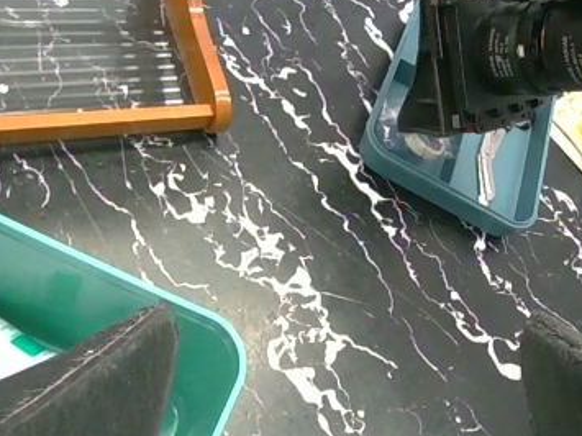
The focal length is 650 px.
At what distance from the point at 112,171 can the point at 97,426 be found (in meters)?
0.339

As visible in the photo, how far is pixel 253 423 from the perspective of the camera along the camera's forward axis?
38.4 centimetres

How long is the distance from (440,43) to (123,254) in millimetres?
241

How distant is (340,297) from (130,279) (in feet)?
0.653

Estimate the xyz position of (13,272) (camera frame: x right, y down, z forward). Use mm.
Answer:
(-126, 25, 305)

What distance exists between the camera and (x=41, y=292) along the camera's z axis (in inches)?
12.30

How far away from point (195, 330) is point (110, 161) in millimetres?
191

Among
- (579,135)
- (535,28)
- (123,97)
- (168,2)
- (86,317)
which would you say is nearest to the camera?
(86,317)

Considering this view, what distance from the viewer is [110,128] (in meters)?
0.426

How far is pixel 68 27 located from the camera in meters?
0.473

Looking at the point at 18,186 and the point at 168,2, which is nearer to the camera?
the point at 18,186

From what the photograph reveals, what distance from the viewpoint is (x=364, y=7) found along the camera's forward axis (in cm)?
58.9

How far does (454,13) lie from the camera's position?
0.392 m

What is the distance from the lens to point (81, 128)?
0.414m

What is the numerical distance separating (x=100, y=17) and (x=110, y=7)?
0.042 ft

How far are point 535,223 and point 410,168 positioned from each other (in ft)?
0.452

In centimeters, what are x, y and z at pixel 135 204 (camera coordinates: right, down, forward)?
(-9.9, -0.9, 42.7)

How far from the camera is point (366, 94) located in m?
0.539

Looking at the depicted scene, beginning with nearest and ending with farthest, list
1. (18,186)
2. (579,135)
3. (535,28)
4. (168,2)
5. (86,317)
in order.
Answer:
(86,317), (535,28), (18,186), (168,2), (579,135)

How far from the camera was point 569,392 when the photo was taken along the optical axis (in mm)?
111

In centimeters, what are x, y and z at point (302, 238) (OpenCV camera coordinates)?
(0.9, 1.5, 45.4)

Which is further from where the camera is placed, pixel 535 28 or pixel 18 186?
pixel 18 186

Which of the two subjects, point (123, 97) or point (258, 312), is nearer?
point (258, 312)
